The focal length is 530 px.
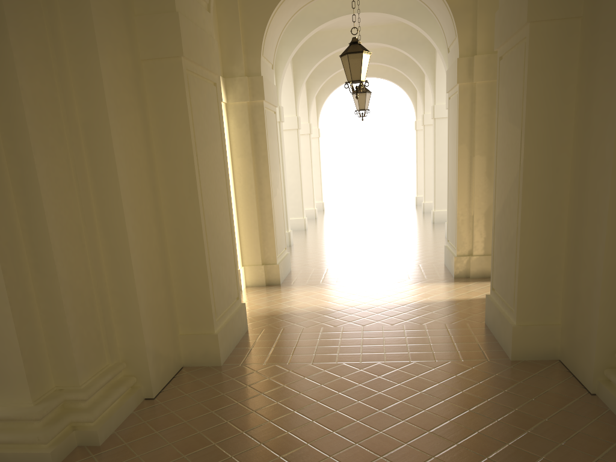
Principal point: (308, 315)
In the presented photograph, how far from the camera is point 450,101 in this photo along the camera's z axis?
34.5 feet

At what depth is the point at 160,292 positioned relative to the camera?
6072mm

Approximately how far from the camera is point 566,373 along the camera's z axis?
5.73 meters

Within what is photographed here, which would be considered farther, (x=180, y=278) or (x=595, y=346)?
(x=180, y=278)

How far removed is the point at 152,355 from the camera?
5.79 meters

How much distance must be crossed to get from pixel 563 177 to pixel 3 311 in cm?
559

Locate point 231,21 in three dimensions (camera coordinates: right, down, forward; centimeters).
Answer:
(-138, -533, 957)

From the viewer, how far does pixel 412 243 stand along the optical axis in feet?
48.7

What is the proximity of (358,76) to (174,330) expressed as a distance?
16.0 feet

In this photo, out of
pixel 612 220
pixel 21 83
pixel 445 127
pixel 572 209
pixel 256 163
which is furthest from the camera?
pixel 445 127

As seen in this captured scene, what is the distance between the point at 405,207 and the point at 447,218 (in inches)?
580

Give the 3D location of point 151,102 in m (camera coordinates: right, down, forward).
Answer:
(-1.75, -2.37, 5.87)

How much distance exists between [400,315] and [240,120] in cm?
495

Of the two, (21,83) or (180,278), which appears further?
(180,278)

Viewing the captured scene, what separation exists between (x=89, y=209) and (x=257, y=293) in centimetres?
531

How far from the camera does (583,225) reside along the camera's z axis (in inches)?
208

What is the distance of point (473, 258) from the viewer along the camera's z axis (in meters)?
10.2

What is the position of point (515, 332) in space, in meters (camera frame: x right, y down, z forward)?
(2.40, 0.20, 6.07)

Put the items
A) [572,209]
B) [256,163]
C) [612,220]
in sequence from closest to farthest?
[612,220], [572,209], [256,163]

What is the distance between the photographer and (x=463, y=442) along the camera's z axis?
4503mm

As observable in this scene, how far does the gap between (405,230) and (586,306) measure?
1265cm

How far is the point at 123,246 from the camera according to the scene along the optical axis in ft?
17.5

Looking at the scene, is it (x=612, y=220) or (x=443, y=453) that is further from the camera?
(x=612, y=220)
